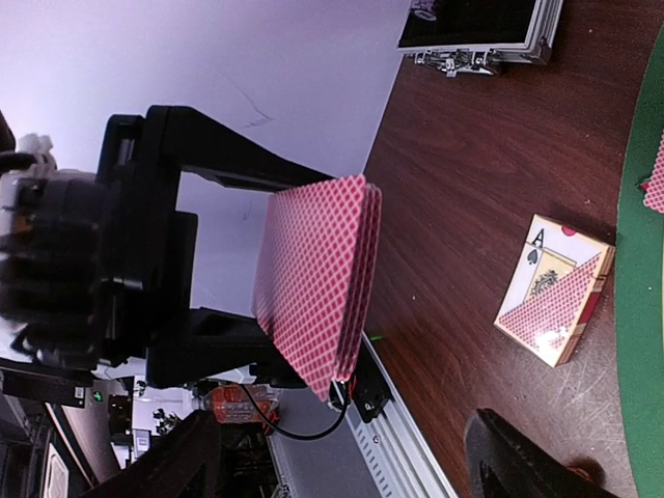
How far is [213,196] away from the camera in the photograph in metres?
0.526

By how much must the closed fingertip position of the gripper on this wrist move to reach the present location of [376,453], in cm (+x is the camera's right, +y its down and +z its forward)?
(4.9, 21.5, 31.0)

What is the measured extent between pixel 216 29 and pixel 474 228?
1.339 feet

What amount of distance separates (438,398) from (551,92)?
304mm

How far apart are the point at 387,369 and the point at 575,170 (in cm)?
30.7

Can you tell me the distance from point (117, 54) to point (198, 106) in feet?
0.474

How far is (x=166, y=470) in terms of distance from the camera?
6.0cm

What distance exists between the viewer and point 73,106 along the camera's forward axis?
14.86 inches

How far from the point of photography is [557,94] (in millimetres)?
228

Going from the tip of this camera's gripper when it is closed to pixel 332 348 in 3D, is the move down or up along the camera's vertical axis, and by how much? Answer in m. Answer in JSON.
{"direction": "up", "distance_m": 0.024}

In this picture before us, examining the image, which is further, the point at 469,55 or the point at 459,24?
the point at 459,24

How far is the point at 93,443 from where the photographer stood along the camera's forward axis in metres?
3.165

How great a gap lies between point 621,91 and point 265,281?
0.267m

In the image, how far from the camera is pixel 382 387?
15.86 inches

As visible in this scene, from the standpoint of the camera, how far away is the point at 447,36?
11.30 inches

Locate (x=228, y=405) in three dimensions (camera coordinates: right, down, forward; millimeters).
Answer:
(-261, 382, 765)

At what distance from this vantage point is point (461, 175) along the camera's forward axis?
0.331 m

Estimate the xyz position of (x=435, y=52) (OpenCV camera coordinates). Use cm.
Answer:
(10.3, -20.3, 32.1)

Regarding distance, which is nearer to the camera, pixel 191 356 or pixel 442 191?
pixel 191 356

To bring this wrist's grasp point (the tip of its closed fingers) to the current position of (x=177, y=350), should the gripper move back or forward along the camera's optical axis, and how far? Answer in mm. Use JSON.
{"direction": "forward", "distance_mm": 28}

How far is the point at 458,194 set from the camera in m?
0.334

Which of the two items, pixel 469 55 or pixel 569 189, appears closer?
pixel 569 189

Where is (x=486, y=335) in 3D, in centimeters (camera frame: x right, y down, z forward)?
(13.1, 7.8, 28.4)

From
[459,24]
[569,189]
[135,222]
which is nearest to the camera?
[135,222]

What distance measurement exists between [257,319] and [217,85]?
0.398m

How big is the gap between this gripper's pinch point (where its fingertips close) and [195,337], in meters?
0.073

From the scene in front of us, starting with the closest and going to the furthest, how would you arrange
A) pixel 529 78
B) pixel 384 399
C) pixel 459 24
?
pixel 529 78 < pixel 459 24 < pixel 384 399
